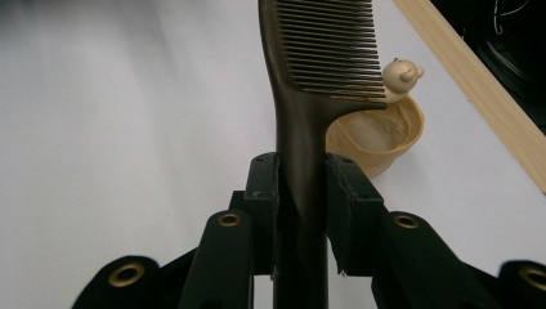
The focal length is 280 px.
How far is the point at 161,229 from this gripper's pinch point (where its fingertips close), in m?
0.169

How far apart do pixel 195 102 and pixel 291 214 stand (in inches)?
9.26

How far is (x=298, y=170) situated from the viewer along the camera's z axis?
0.276ft

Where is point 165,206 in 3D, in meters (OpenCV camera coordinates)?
(-0.093, 0.045, 0.243)

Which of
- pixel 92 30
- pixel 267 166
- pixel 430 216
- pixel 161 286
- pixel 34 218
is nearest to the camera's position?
pixel 161 286

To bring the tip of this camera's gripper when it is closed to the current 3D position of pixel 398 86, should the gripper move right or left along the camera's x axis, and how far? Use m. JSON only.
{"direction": "right", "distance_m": 0.087}

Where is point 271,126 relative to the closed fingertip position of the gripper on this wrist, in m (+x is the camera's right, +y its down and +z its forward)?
(-0.010, -0.035, 0.176)

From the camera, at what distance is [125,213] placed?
236mm

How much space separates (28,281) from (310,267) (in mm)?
239

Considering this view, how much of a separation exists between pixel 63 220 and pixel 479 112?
18.85 inches

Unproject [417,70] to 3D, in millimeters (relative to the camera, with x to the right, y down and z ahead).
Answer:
(114, -66, 218)

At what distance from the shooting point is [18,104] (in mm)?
262

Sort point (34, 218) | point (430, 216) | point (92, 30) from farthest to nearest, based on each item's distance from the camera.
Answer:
point (92, 30), point (430, 216), point (34, 218)

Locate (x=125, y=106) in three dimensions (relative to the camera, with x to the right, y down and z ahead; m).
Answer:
(-0.146, -0.048, 0.277)

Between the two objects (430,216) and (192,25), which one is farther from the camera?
(192,25)

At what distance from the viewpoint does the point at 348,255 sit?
7.0cm

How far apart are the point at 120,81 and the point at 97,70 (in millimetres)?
28

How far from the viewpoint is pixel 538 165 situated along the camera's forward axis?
1.124ft

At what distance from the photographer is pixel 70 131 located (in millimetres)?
258

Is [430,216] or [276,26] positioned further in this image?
[430,216]

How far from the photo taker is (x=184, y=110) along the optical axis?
0.284 meters

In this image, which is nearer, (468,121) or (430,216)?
(430,216)

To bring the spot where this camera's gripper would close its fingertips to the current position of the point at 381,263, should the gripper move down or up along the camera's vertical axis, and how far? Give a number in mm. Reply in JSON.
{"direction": "down", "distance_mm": 18}

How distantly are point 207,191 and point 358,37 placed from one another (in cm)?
19.2

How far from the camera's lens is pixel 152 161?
0.844 ft

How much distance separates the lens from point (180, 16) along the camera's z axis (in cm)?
33.5
